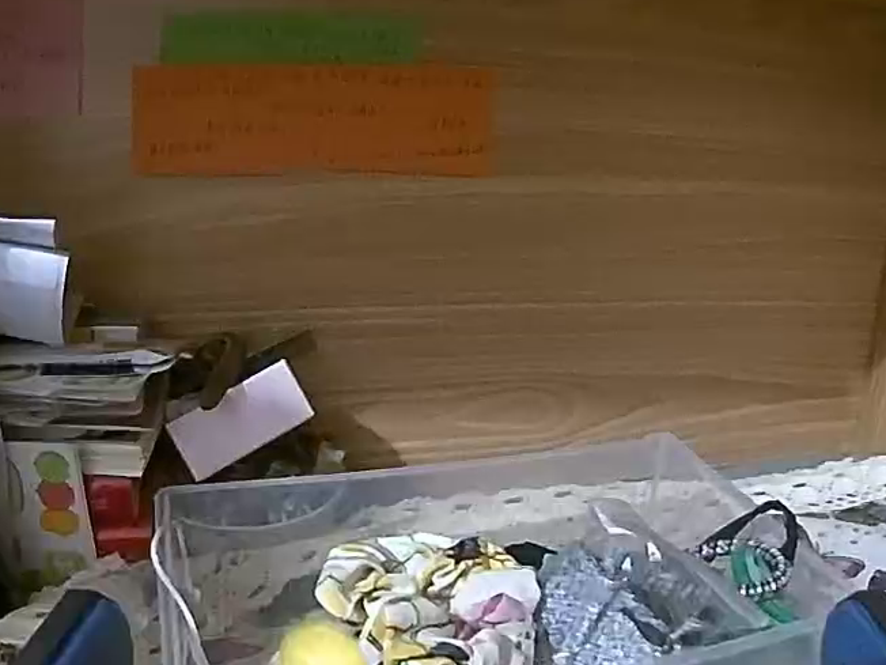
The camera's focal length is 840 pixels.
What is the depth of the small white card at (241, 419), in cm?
43.5
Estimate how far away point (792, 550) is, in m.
0.330
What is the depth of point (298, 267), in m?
0.476
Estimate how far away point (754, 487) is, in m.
0.523
